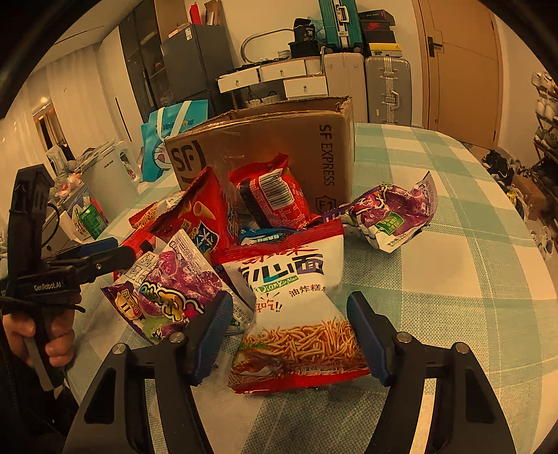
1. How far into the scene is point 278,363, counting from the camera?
The camera is 91 mm from point 278,363.
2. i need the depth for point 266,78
Close to 1384 mm.
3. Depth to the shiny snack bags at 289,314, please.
Roughly 93 mm.
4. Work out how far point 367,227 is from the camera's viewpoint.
That's 140 mm.
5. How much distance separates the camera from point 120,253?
140 mm, roughly.
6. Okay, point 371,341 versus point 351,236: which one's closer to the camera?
That would be point 371,341.
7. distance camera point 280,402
101 mm from the camera.
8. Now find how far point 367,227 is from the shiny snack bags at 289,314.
approx 83 mm
